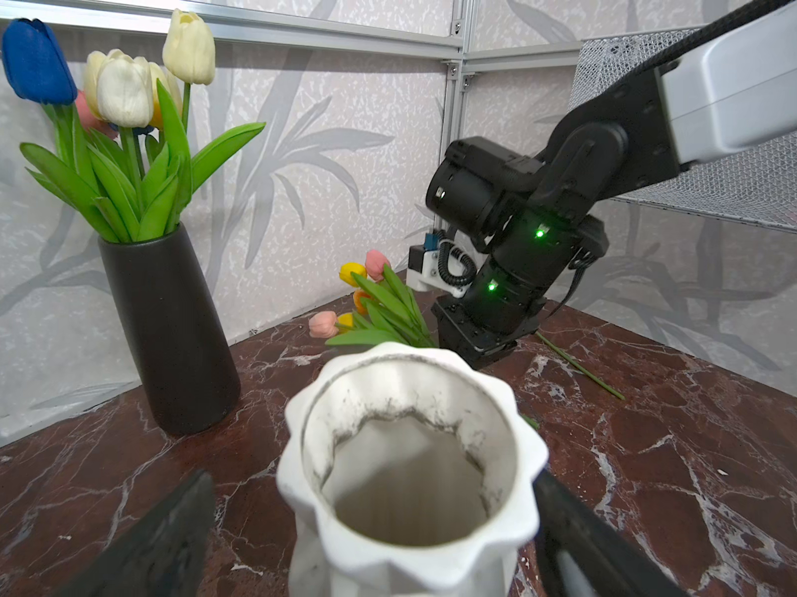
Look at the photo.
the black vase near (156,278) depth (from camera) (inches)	11.8
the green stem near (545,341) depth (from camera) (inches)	20.4
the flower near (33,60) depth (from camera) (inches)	8.1
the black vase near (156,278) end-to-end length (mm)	204
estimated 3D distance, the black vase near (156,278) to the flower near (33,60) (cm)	15.4
